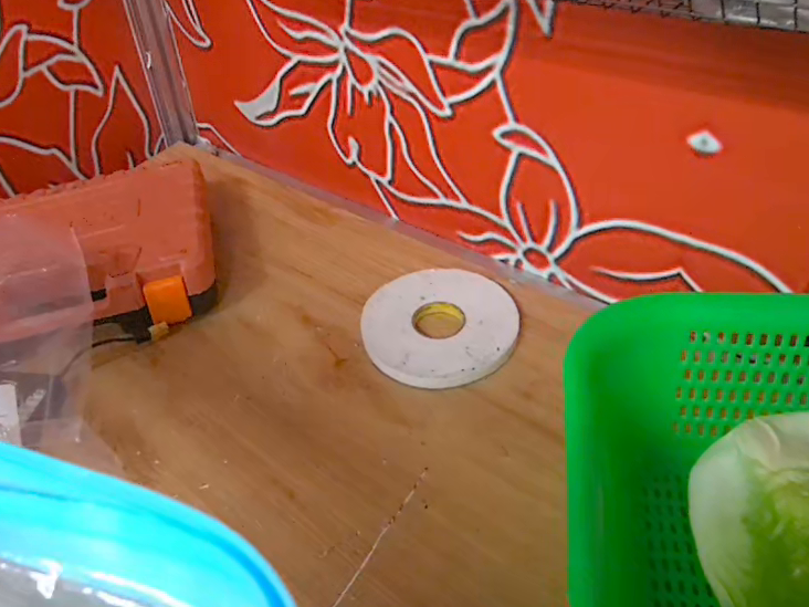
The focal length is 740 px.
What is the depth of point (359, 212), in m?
0.765
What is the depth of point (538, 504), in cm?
46.2
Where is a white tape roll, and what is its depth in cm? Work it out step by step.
Location: (434, 363)
Edges: (361, 328), (518, 328)
Size in pixels = 518 − 361 = 157 px
Actual size ≈ 12.1 cm
Distance from the camera = focal length × actual size / size in pixels = 740 × 12.1 / 157 = 57.0 cm
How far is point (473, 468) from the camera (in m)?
0.488
